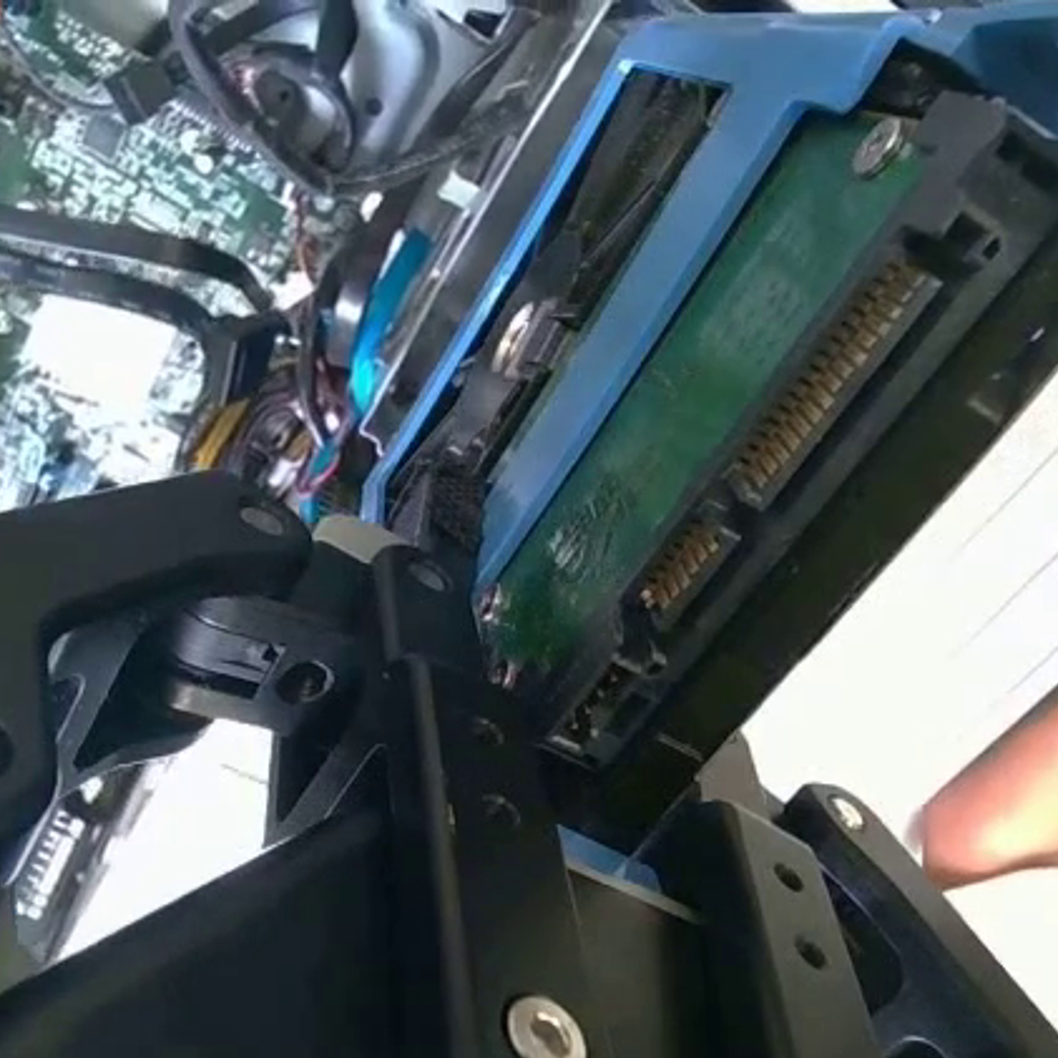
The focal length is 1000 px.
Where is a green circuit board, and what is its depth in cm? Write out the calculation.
Pixel: (795, 245)
Endpoints: (519, 664), (850, 166)
Apparent size = sqrt((850 - 519)^2 + (664 - 166)^2) = 598 px
Real size ≈ 6.4 cm
Distance = focal length * real size / apparent size = 1000 * 6.4 / 598 = 10.7 cm
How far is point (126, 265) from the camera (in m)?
0.226
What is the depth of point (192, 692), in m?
0.103
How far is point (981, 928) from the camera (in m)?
0.623
